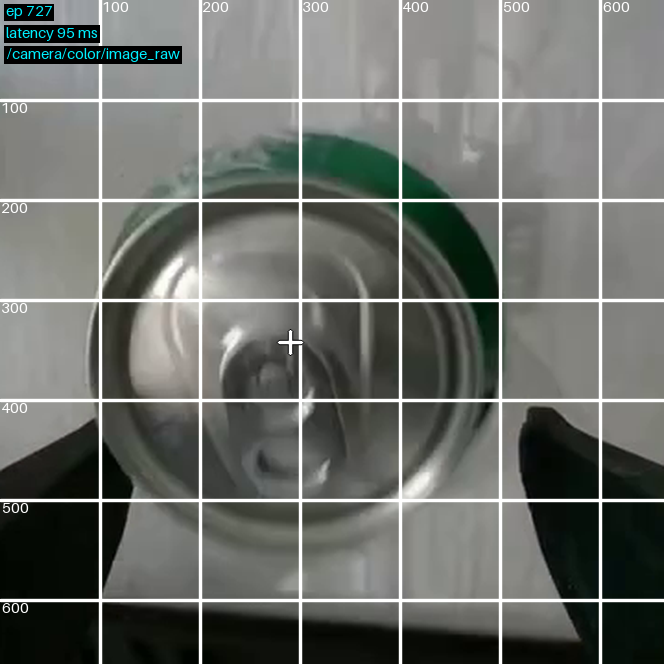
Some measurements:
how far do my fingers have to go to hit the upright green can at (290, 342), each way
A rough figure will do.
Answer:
8 mm left; 27 mm up; 22 mm back
